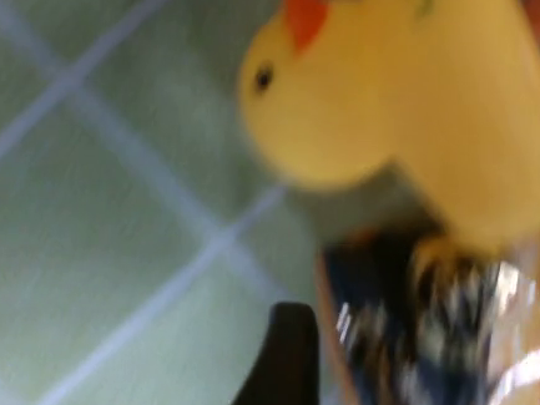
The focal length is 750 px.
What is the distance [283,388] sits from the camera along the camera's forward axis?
0.285ft

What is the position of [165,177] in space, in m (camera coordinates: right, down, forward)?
(-0.020, -0.005, 0.140)

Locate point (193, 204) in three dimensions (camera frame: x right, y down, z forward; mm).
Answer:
(-14, 0, 143)

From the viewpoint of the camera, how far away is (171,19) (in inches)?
5.23

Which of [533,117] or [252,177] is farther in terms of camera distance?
[252,177]

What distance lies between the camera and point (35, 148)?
0.134 meters

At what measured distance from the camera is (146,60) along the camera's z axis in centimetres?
13.4

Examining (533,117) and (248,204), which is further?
(248,204)

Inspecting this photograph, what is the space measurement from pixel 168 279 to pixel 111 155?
0.027 m

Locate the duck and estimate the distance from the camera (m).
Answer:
(408, 84), 0.113 m

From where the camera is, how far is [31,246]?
0.453 feet

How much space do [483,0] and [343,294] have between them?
5.3cm

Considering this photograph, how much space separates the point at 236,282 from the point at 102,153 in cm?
3.6

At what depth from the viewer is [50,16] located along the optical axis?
0.422 feet

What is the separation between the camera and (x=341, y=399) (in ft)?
0.521

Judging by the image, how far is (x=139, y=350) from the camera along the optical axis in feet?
0.484

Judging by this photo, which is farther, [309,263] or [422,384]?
[309,263]
